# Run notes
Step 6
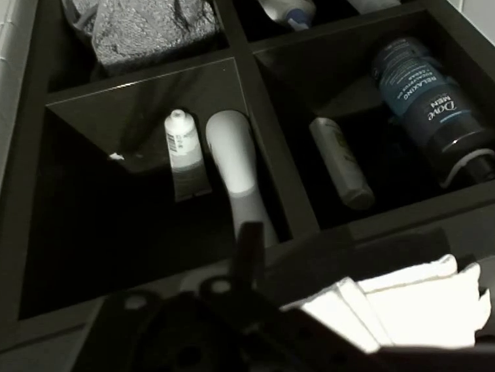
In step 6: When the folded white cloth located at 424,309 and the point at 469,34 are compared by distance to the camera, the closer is the folded white cloth located at 424,309.
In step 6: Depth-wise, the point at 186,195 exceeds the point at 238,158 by 13.0 cm.
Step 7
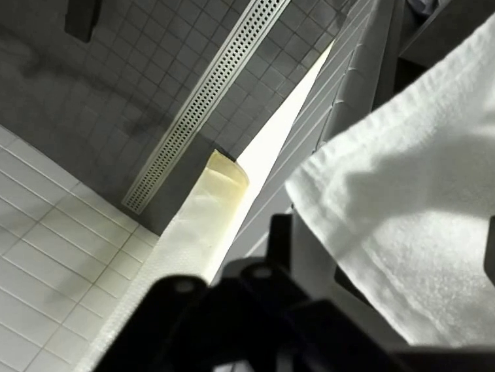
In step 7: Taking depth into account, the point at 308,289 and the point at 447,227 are 8.1 cm apart.
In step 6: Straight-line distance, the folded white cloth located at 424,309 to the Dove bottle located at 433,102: 20.8 cm.
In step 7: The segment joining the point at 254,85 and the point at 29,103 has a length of 74.4 cm.
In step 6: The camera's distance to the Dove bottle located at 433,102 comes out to 41.4 cm.
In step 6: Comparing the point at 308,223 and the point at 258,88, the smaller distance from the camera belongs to the point at 308,223.
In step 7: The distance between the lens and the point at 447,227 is 18.2 cm.
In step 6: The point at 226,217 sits 57.7 cm from the camera.
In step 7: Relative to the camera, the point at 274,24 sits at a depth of 116.7 cm.
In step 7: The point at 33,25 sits 139.7 cm from the camera.
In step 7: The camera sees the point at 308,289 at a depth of 23.7 cm.
